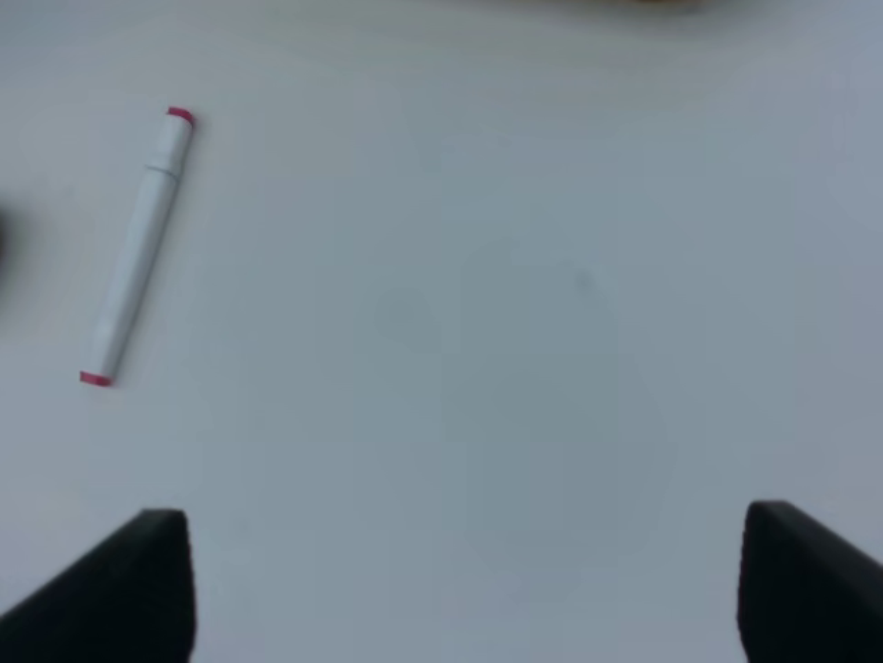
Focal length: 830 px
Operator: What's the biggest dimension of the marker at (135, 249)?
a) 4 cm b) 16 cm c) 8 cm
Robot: b
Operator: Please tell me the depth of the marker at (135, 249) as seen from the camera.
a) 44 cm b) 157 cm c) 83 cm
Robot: a
